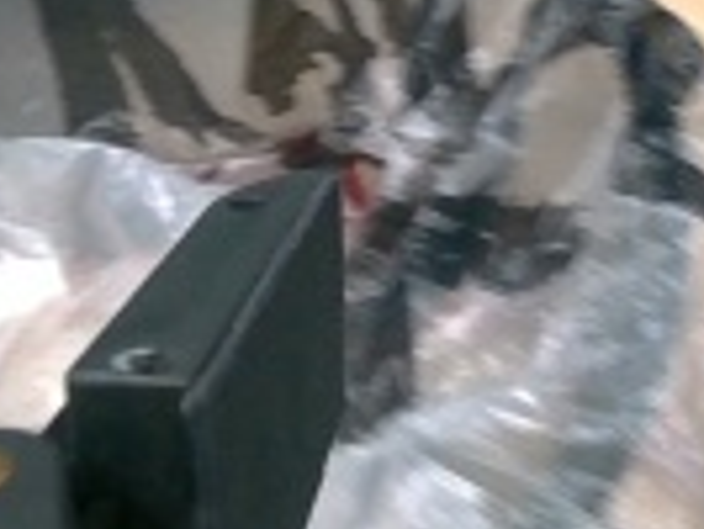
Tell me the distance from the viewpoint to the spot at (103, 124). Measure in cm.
29.8 cm
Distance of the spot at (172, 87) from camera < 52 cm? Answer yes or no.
yes
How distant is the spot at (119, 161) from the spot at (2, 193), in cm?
2.5 cm
